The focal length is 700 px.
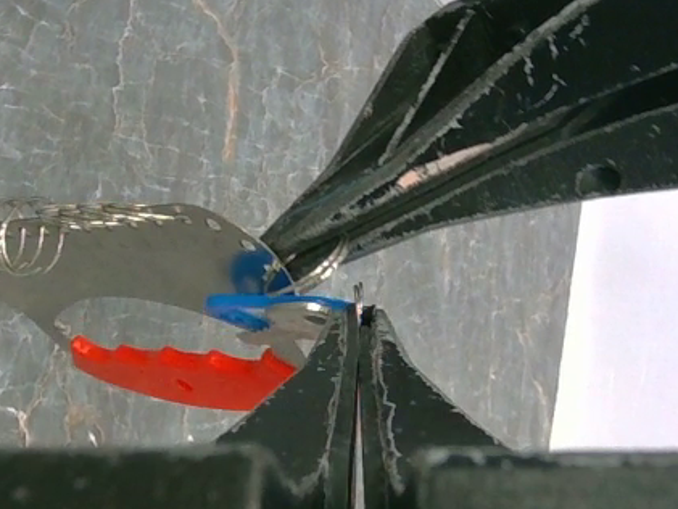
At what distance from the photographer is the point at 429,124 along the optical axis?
0.154 meters

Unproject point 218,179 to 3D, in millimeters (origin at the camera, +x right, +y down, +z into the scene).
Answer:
(-78, -49, 456)

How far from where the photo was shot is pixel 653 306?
821 mm

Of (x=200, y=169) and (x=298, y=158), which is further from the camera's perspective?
(x=298, y=158)

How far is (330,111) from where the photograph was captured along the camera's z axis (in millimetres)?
546

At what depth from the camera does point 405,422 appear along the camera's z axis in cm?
8.5

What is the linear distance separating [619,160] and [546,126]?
0.053 feet

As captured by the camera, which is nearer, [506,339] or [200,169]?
[200,169]

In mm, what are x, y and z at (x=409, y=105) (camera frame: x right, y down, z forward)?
(18, -39, 179)

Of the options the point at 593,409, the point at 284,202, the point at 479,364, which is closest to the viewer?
the point at 284,202

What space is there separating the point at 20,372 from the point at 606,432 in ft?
2.145

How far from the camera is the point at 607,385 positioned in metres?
0.813

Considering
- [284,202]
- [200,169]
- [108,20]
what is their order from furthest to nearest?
[284,202] → [200,169] → [108,20]

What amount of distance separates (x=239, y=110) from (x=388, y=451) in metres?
0.424

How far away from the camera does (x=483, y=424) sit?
685 mm

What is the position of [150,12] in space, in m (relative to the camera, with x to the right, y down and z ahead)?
(-0.115, -0.148, 0.426)

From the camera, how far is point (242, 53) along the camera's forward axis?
48.1 cm

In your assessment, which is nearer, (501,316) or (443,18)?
(443,18)

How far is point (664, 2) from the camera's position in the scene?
0.119 m

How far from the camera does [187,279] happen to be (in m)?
0.181

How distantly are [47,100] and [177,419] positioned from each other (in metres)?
0.195

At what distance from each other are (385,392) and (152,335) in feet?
1.105
